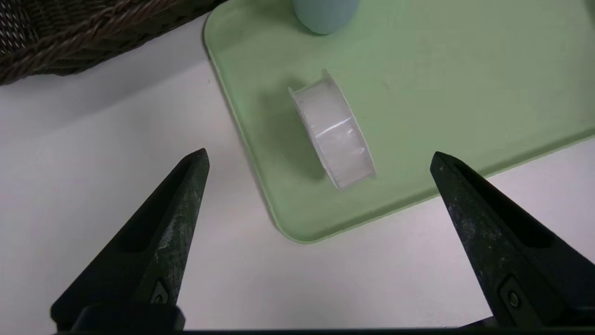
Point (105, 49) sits 28.4 centimeters from the camera.
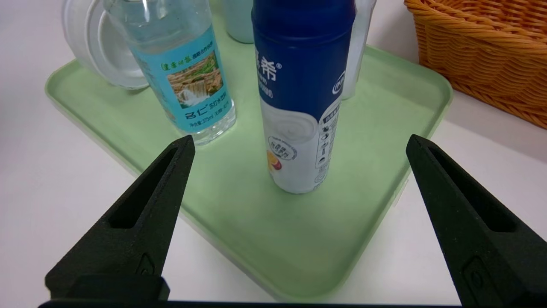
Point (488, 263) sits 6.9 centimeters from the camera.
